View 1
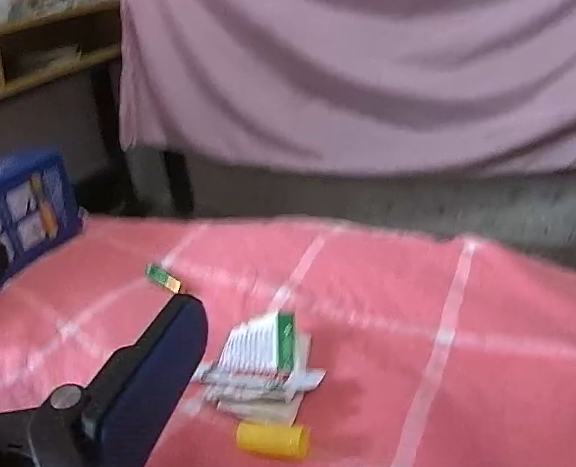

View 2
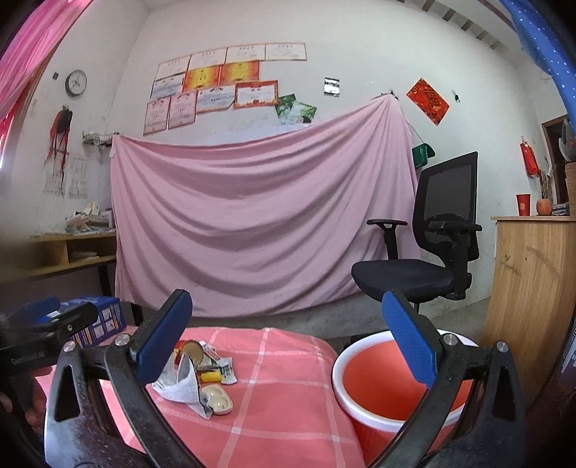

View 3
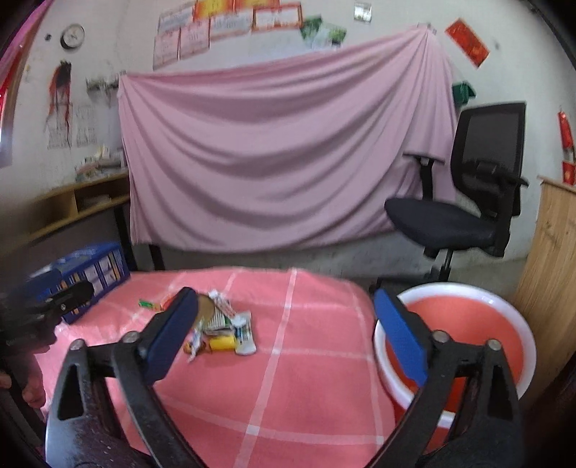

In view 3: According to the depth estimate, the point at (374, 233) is 1.077m from the camera.
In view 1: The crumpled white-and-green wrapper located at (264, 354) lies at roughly 0.236m from the camera.
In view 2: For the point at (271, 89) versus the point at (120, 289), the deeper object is the point at (271, 89).
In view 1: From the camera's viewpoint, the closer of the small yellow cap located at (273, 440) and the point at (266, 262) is the small yellow cap located at (273, 440).
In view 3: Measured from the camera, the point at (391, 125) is 0.893m away.
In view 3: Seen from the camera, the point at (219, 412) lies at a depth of 0.134m.
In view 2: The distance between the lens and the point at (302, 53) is 1.180m.
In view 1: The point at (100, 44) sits 1.113m from the camera.
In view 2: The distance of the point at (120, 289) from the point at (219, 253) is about 0.675m.
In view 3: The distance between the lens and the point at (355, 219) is 1.040m.
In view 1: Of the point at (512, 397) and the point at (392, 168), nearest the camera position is the point at (512, 397).
